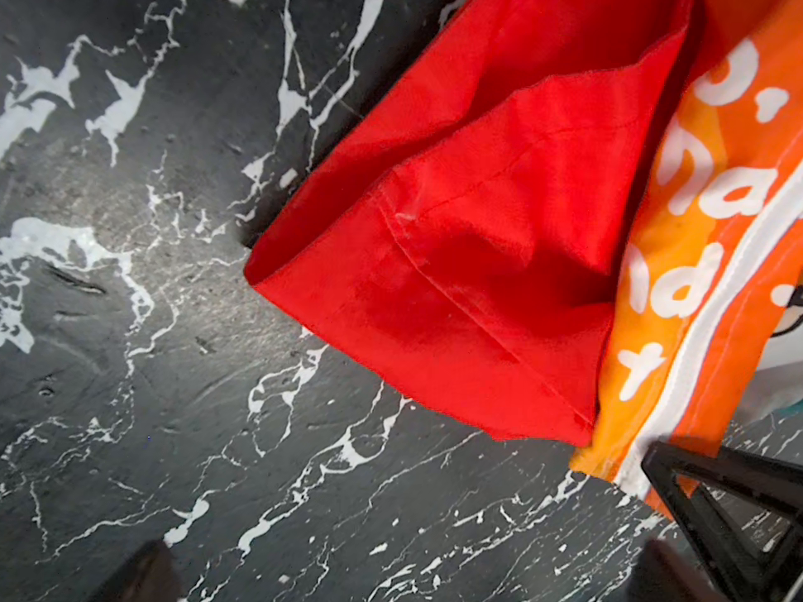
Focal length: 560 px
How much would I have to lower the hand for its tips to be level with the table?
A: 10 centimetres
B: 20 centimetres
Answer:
A: 10 centimetres
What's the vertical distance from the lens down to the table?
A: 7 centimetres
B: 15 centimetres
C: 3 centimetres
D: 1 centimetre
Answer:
B: 15 centimetres
